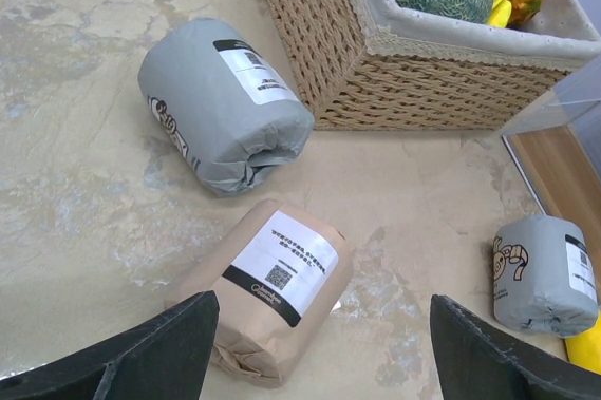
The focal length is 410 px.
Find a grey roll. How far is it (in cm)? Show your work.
Location: (236, 120)
Endpoints: (171, 138), (272, 68)
Span in the image = √((272 − 171)² + (138 − 68)²) = 123 px
Physical span ≈ 10.6 cm
Distance = focal length × physical span / span in the image = 410 × 10.6 / 123 = 35.3 cm
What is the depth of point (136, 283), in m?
0.34
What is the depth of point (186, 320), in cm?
11.8
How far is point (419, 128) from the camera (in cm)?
56.5
